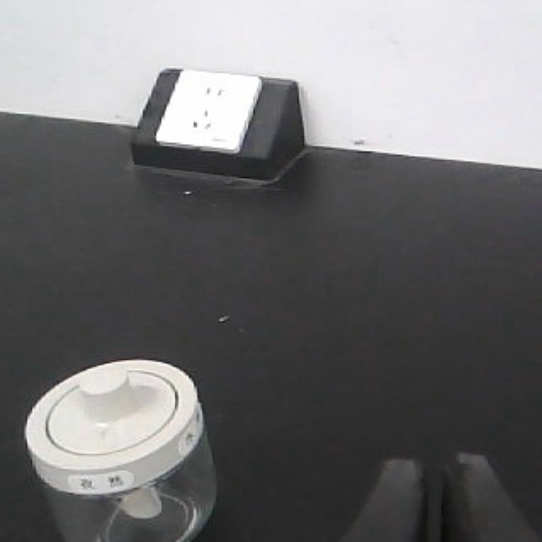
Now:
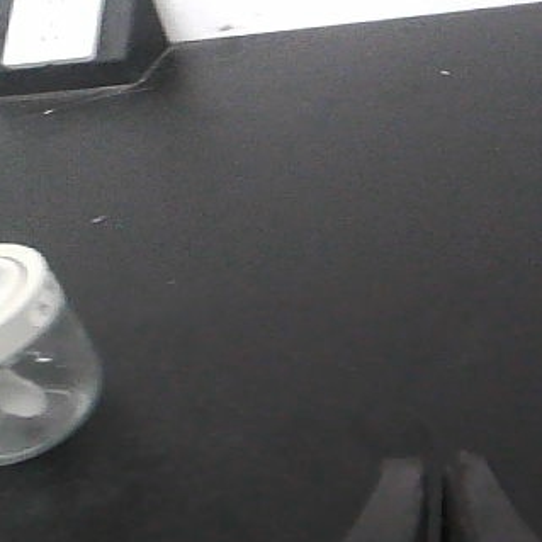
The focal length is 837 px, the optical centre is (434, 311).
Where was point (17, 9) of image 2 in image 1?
[178, 91]
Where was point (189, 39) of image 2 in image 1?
[324, 146]
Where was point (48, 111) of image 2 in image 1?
[187, 191]
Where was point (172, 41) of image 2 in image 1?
[309, 145]
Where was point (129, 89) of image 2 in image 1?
[264, 185]
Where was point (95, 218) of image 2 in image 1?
[221, 317]
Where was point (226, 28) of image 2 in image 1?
[360, 142]
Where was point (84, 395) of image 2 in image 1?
[199, 510]
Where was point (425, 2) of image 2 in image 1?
out of view
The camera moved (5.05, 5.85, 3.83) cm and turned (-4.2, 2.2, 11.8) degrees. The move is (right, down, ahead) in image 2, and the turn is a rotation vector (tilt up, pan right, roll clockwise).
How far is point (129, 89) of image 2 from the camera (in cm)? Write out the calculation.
In image 1: (264, 185)
Lens distortion: small
Without the rotation = (264, 185) rotated by (4.2, -2.2, -11.8) degrees = (199, 162)
Parallax in y = 162 - 89 = 73 px
Pixels from centre = 162 - 311 = -149 px
Depth = (focal length * move down - pixels from centre * move ahead) / parallax = (837 * 5.85 - (-149) * 3.83) / 73 = (4896.45 - (-570.67)) / 73 = 5467.12 / 73 = 74.9 cm
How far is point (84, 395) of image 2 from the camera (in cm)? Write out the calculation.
In image 1: (199, 510)
Lens distortion: small
Without the rotation = (199, 510) rotated by (4.2, -2.2, -11.8) degrees = (208, 495)
Parallax in x = 208 - 84 = 124 px
Pixels from centre = 208 - 434 = -226 px
Depth = (focal length * move right - pixels from centre * move ahead) / parallax = (837 * 5.05 - (-226) * 3.83) / 124 = (4226.85 - (-865.58)) / 124 = 5092.43 / 124 = 41.1 cm
